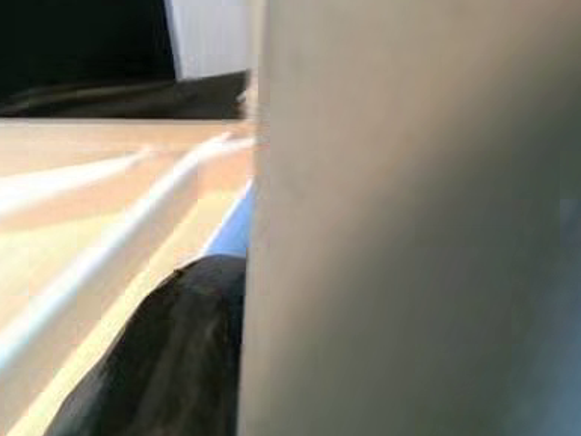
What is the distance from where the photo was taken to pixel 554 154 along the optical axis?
0.048 meters

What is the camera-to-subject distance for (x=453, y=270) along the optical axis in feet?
0.178

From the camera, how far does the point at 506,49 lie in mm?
47

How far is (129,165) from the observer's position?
0.384 m

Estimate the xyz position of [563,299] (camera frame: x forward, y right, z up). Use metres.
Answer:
(0.052, 0.024, -0.007)

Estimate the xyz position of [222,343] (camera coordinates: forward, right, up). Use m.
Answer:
(0.069, -0.008, -0.014)

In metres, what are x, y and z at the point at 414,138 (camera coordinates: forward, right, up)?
(0.052, 0.011, 0.007)

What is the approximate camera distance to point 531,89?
0.047 m

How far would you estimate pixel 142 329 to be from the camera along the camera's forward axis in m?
0.070

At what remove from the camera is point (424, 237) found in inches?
2.14

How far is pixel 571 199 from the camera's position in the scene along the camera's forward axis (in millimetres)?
49

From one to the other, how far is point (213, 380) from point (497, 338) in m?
0.030

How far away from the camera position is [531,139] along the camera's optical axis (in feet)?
0.158
